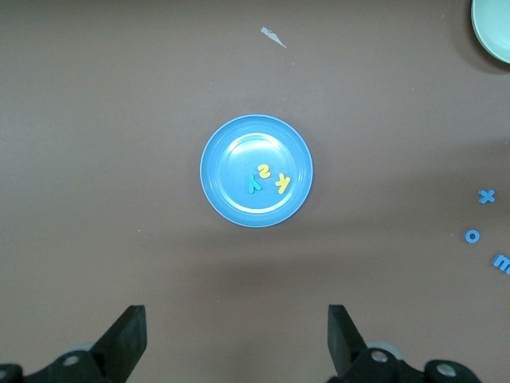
Prompt: How far are the gripper fingertips from the blue plate at [256, 163] (inches)? Leave out the unit.
Response: 16.1

